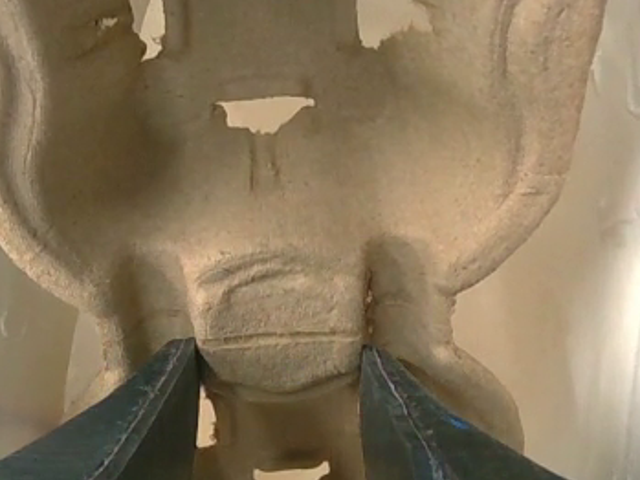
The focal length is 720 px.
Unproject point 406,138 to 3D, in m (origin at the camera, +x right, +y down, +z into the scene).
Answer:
(0.017, -0.020, 0.145)

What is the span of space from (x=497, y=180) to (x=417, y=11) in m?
0.035

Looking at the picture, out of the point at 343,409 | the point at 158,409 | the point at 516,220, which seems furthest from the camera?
the point at 343,409

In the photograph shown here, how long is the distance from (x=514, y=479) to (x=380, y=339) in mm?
68

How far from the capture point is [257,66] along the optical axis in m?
0.148

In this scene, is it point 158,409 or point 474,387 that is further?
point 474,387

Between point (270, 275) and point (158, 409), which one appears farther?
point (270, 275)

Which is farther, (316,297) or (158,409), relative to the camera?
(316,297)

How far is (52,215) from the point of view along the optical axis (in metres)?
0.127

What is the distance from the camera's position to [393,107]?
14.7cm

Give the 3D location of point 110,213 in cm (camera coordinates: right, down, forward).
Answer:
(-4.1, -0.5, 13.9)

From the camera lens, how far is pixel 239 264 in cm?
13.5

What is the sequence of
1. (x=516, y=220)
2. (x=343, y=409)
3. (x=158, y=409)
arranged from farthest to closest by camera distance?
(x=343, y=409), (x=516, y=220), (x=158, y=409)

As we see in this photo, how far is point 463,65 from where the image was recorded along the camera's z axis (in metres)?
0.128

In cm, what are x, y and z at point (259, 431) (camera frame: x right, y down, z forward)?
(-1.3, 4.2, 15.4)

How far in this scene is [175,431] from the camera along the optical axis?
0.111 meters

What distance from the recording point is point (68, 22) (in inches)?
4.94

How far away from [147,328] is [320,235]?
0.040m

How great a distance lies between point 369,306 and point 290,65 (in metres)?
0.052

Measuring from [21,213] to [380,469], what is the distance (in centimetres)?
7.4

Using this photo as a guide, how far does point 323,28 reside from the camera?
147 millimetres

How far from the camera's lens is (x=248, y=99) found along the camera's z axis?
0.150 metres
